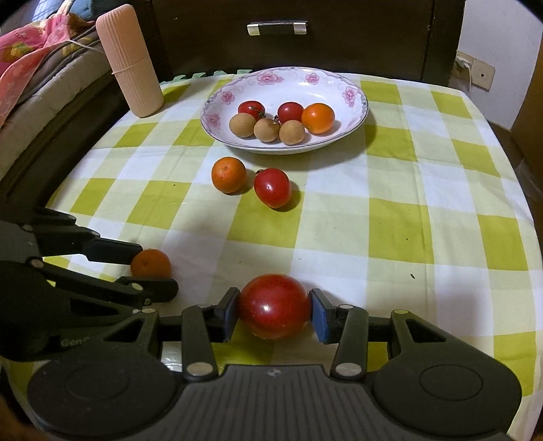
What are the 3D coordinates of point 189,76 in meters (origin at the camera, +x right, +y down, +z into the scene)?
(-0.158, -0.304, 0.393)

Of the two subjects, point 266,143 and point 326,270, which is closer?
point 326,270

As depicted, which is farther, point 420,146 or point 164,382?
point 420,146

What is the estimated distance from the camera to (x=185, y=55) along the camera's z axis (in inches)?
13.92

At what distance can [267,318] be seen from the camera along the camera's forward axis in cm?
11.8

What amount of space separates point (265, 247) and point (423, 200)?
0.144 m

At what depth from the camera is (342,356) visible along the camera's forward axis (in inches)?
2.51

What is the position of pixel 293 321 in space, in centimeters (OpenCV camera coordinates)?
(1.0, 4.2, 12.0)

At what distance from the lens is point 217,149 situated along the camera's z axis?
26.0cm

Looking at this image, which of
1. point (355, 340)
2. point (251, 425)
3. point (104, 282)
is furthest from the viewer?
point (104, 282)

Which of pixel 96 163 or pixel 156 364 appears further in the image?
pixel 96 163

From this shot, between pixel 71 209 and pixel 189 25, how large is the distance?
346 millimetres

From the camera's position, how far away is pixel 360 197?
8.07 inches

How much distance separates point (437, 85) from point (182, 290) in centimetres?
43.3

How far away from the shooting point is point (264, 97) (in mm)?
289

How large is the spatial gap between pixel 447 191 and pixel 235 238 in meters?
0.199

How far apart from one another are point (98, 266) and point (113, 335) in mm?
169

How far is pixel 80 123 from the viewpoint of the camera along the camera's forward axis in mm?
288

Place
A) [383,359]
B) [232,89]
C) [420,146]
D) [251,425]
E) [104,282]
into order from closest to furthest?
[251,425], [104,282], [383,359], [420,146], [232,89]

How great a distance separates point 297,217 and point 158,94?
0.297 meters

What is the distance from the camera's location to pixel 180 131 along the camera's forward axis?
288 millimetres

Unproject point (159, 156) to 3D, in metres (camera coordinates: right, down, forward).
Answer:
(-0.133, -0.093, 0.266)

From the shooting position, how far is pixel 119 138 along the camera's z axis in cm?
30.4
